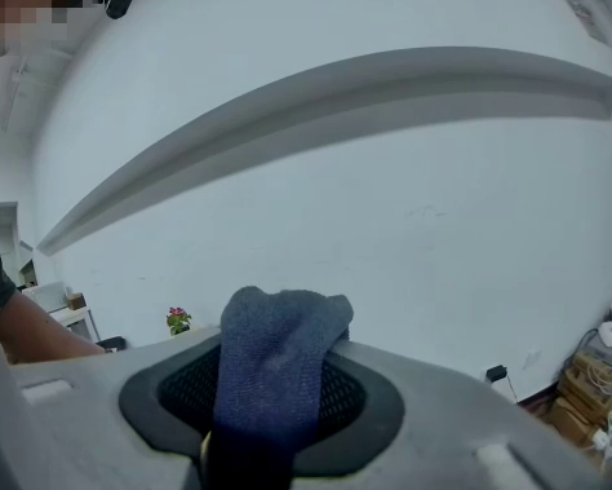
range to the point at (x=247, y=356)	3.0 inches
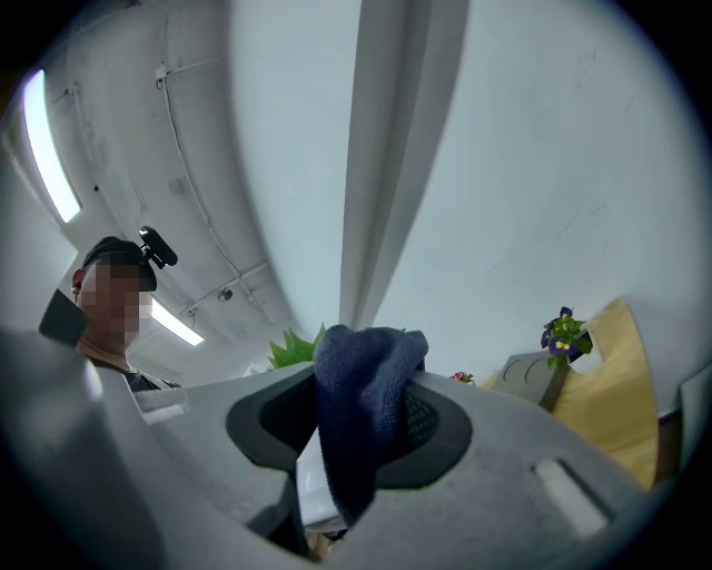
range to the point at (x=290, y=298)	86.2 inches
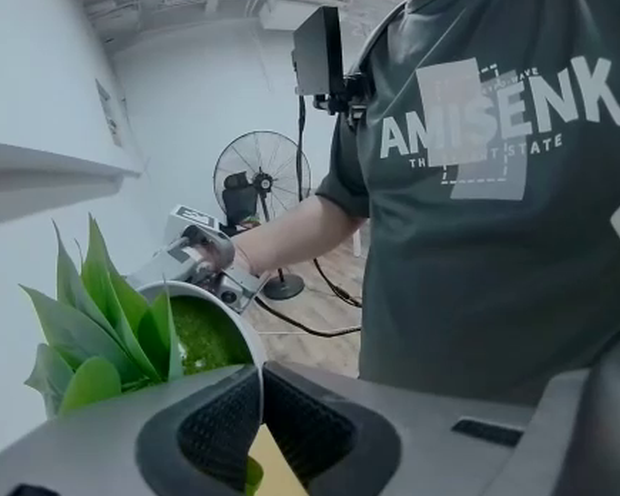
range to the point at (x=290, y=368)	3.8 inches
